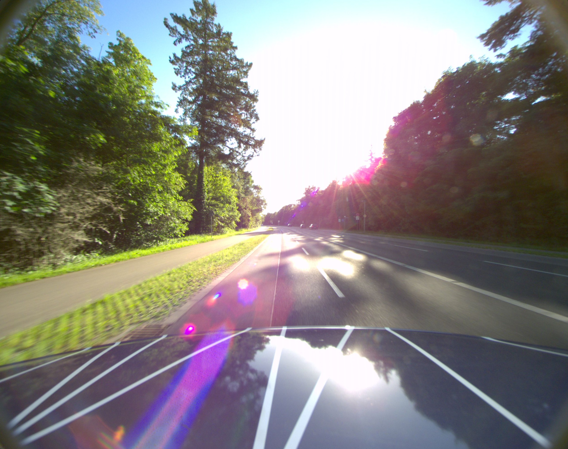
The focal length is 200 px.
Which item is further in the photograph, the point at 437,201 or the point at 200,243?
the point at 437,201

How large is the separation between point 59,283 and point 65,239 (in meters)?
2.37

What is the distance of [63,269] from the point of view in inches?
282

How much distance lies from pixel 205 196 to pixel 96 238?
43.5 ft

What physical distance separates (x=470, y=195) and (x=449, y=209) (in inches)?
90.1

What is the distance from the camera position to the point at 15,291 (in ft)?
17.1

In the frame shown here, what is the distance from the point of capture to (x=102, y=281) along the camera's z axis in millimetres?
6008

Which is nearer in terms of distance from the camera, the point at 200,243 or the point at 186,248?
the point at 186,248

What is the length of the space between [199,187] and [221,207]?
5.03 metres

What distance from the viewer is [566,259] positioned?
788 cm

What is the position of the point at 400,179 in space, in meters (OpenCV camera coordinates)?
(14.20, -5.81, 24.58)

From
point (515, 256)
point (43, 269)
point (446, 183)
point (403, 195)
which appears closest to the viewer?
point (43, 269)

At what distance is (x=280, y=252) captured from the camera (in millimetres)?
11998

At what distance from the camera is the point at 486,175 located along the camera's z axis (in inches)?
668

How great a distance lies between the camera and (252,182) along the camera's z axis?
221 ft

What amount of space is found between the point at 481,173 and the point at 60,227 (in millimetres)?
26417

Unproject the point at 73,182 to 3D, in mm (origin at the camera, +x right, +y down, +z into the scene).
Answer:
(-7807, -1609, 7357)

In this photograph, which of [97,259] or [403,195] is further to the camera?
[403,195]

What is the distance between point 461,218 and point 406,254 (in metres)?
12.5

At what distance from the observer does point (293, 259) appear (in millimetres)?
9680

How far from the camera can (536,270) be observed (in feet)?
20.6

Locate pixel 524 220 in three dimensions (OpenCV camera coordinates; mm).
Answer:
(17690, -469, 14757)

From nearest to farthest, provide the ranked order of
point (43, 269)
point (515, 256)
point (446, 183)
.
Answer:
point (43, 269) < point (515, 256) < point (446, 183)
